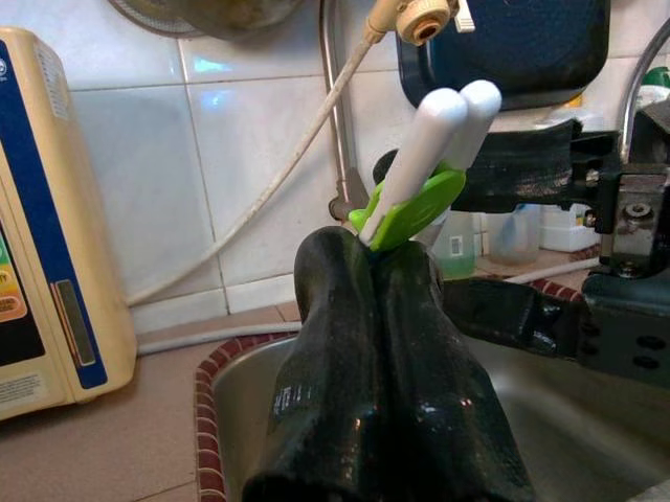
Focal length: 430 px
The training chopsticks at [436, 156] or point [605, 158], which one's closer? training chopsticks at [436, 156]
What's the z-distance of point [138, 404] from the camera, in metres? 0.347
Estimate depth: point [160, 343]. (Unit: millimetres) 431
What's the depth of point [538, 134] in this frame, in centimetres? 13.0
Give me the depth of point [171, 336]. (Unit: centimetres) 46.6
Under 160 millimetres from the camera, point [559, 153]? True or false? True.
